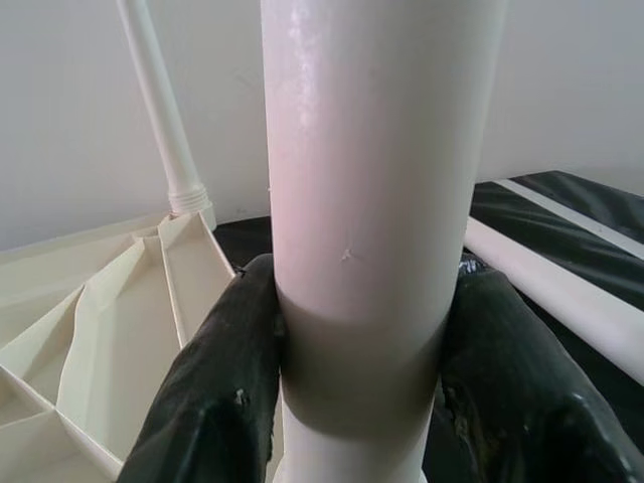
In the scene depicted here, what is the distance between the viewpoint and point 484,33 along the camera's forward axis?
0.06 metres

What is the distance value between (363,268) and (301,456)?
1.88 inches

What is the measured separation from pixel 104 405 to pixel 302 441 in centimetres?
25.6

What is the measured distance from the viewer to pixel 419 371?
7.5 cm

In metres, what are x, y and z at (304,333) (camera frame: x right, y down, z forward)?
(-0.003, 0.017, 0.072)

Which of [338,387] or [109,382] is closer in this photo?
[338,387]

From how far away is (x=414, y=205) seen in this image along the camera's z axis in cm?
6.1

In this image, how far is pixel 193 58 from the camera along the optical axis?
1.691 ft

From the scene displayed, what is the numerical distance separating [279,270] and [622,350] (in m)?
0.33

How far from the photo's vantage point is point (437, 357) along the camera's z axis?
0.249ft

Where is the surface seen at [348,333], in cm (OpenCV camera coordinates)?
(0.5, 1.6, 6.9)

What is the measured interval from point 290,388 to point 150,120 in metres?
0.53

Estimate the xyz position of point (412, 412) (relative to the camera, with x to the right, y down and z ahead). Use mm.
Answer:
(18, 35, 80)

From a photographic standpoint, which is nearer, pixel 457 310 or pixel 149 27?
pixel 457 310

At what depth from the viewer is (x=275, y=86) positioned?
0.209 feet

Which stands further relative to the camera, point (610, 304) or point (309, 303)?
point (610, 304)

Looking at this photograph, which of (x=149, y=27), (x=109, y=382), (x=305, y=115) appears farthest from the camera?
(x=149, y=27)

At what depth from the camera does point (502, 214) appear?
529mm

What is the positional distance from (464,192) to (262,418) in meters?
0.05

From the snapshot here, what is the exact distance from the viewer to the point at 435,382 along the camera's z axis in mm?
81

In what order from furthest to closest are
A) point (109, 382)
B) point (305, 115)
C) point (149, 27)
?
point (149, 27) → point (109, 382) → point (305, 115)

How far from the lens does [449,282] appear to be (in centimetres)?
6.9

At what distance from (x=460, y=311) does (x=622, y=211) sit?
0.56 metres
